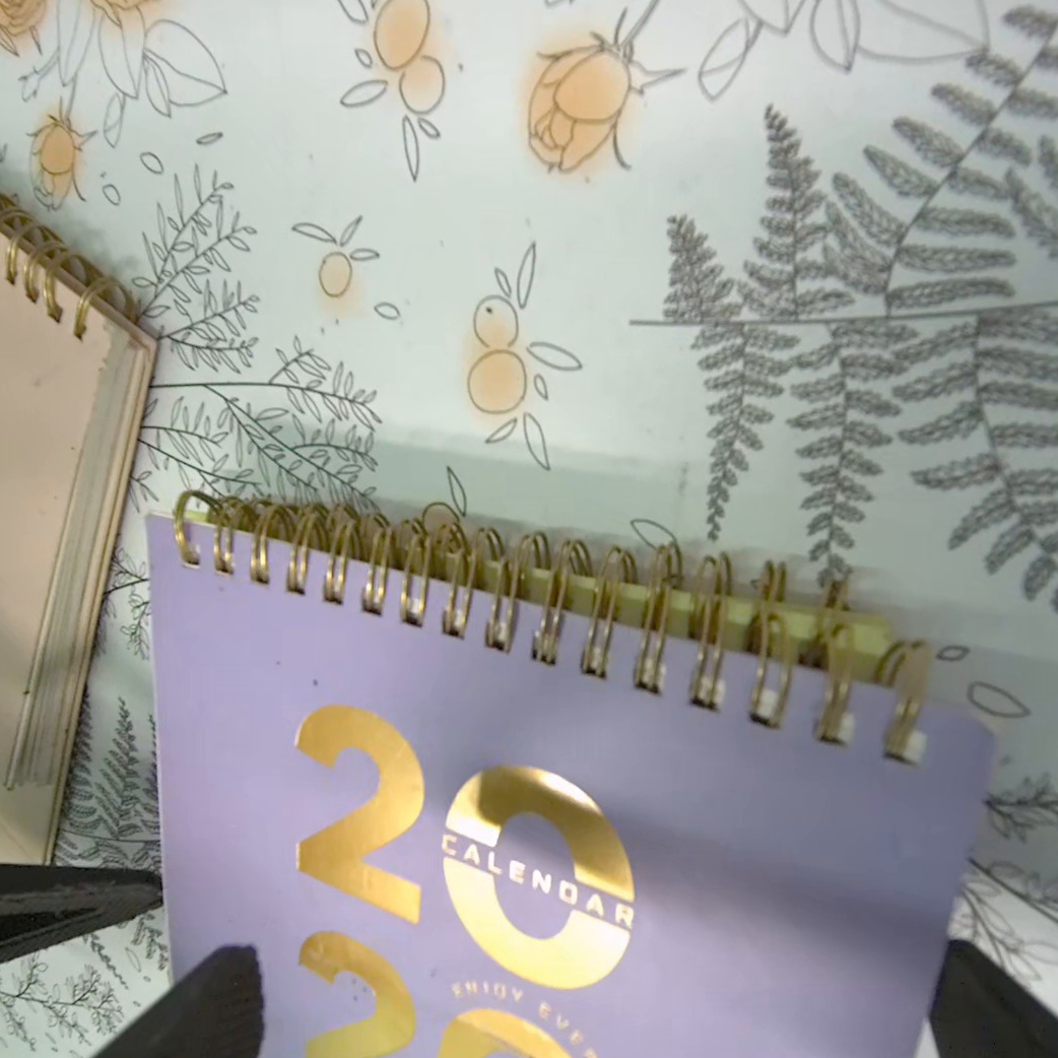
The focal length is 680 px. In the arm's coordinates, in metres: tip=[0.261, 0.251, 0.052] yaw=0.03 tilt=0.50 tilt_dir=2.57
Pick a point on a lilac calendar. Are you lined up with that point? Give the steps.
Lilac calendar: at (591, 907)
Where the gripper would land: (619, 929)
Error right in the picture ≈ -0.005 m
Error up in the picture ≈ 0.002 m
Picture right, in the arm's axes = (cos(yaw), sin(yaw)) = (cos(0.03), sin(0.03)) = (1.000, 0.030)
Picture up, in the arm's axes = (-sin(yaw), cos(yaw)) = (-0.030, 1.000)
Move = error right × picture right + error up × picture up = -0.005 × (1.000, 0.030) + 0.002 × (-0.030, 1.000) = (-0.005, 0.002) m
Goal = tip + move = (0.261, 0.251) + (-0.005, 0.002) = (0.256, 0.253) m
Distance to move = √((-0.005)² + 0.002²) = 0.005 m
Lined up (within 0.02 m)? 0.005 < 0.02, so yes
